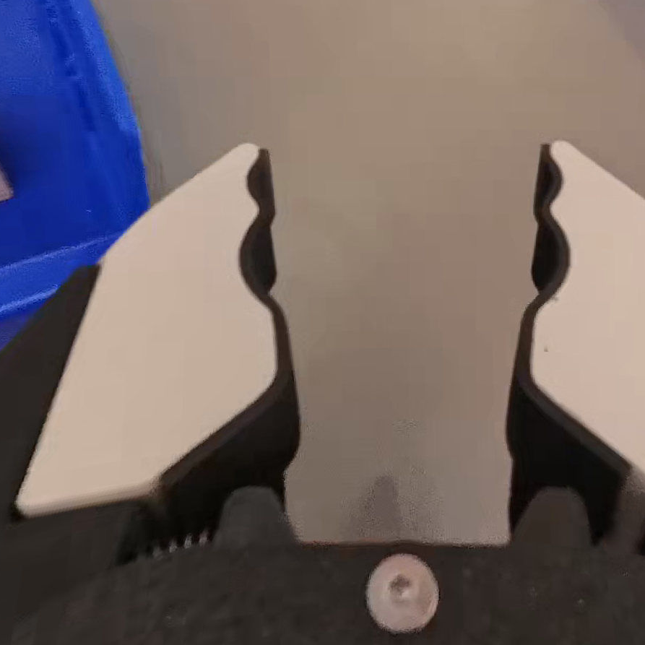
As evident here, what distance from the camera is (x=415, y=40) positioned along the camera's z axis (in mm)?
294

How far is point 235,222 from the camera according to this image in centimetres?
10.1

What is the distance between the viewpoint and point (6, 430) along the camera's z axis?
7.7 centimetres

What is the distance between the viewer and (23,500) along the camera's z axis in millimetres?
71

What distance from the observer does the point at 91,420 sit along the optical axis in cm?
7.7

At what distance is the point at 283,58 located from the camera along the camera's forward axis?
0.278 metres

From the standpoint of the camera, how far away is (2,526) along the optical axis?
0.069 m
